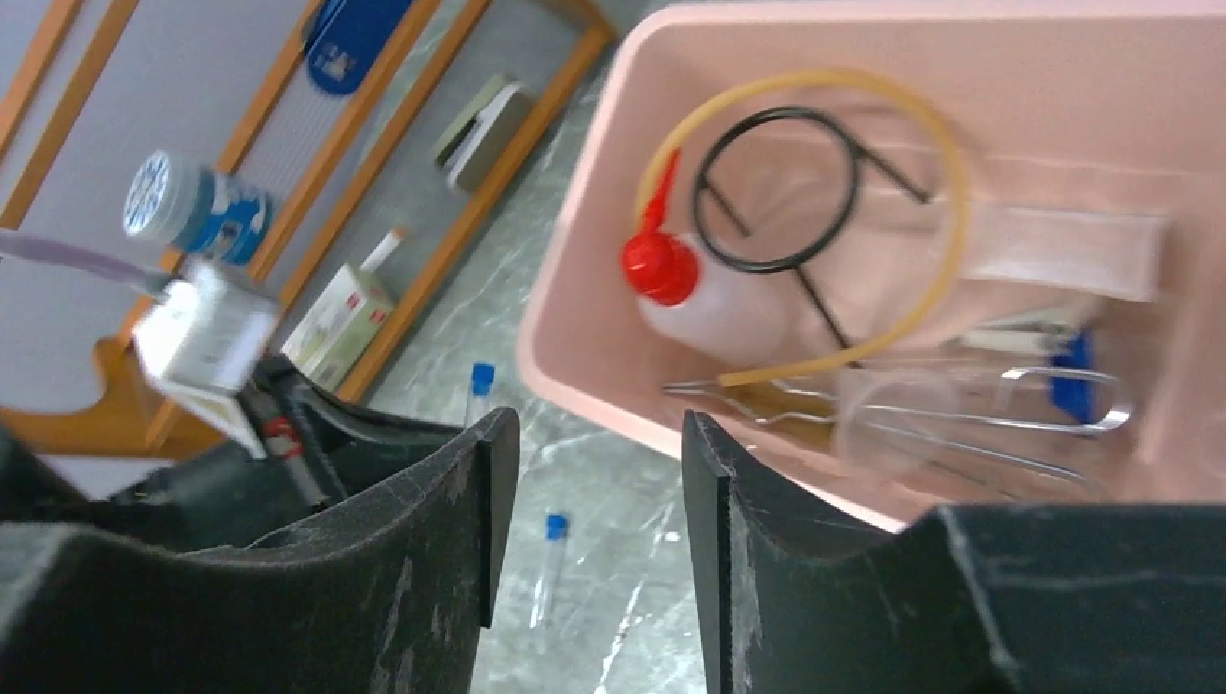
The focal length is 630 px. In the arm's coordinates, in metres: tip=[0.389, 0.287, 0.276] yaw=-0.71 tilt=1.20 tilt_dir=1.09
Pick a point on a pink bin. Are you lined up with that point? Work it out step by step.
Pink bin: at (1074, 86)
Where the gripper would land, going straight down: (844, 480)
Offset right in the picture ≈ 0.128 m
Offset up in the picture ≈ 0.147 m
Picture right, in the arm's axes = (cos(yaw), sin(yaw)) = (cos(-0.71), sin(-0.71)) = (0.758, -0.652)
Picture up, in the arm's axes = (-sin(yaw), cos(yaw)) = (0.652, 0.758)
Move = offset right × picture right + offset up × picture up = 0.128 × (0.758, -0.652) + 0.147 × (0.652, 0.758) = (0.193, 0.028) m
Target = tip + move = (0.389, 0.287) + (0.193, 0.028) = (0.582, 0.315) m
Distance to move = √(0.193² + 0.028²) = 0.195 m
Lined up (within 0.02 m)? 0.195 ≥ 0.02, so no
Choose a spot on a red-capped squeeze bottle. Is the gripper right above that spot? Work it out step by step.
Red-capped squeeze bottle: at (713, 307)
Where the gripper would land, going straight down: (844, 480)
Offset right in the picture ≈ -0.037 m
Offset up in the picture ≈ 0.084 m
Picture right, in the arm's axes = (cos(yaw), sin(yaw)) = (cos(-0.71), sin(-0.71)) = (0.758, -0.652)
Picture up, in the arm's axes = (-sin(yaw), cos(yaw)) = (0.652, 0.758)
Move = offset right × picture right + offset up × picture up = -0.037 × (0.758, -0.652) + 0.084 × (0.652, 0.758) = (0.027, 0.088) m
Target = tip + move = (0.389, 0.287) + (0.027, 0.088) = (0.416, 0.375) m
Distance to move = √(0.027² + 0.088²) = 0.092 m
Lined up (within 0.02 m)? 0.092 ≥ 0.02, so no
